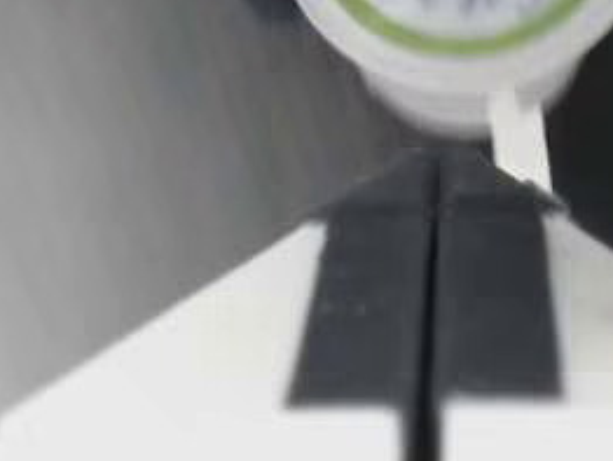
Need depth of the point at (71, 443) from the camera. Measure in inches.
The depth is 2.9 inches.
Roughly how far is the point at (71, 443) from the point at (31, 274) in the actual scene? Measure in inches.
Approximately 7.4 inches.
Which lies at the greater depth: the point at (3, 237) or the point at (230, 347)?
the point at (3, 237)
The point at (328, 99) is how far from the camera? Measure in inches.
It's 10.0 inches away.
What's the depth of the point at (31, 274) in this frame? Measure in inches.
I'd say 10.2 inches.
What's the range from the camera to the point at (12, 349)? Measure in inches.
10.2 inches from the camera.
